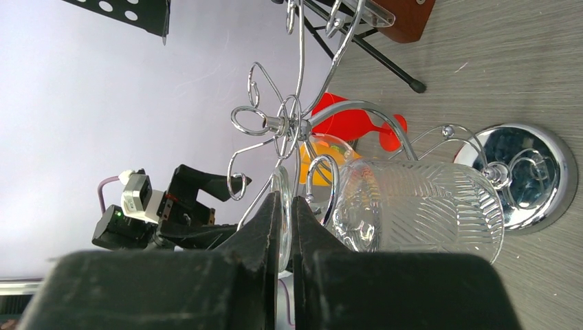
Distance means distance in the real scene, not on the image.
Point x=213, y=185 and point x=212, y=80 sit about 0.403 metres from each other.
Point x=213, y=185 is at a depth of 0.512 metres.
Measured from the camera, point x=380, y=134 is 0.623 metres away.
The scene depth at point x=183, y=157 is 0.822 metres.
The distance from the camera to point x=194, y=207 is 0.494 metres.
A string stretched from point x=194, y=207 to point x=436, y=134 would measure 0.424 metres.
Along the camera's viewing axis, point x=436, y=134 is 0.502 metres out.
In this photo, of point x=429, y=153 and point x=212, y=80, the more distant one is point x=212, y=80.
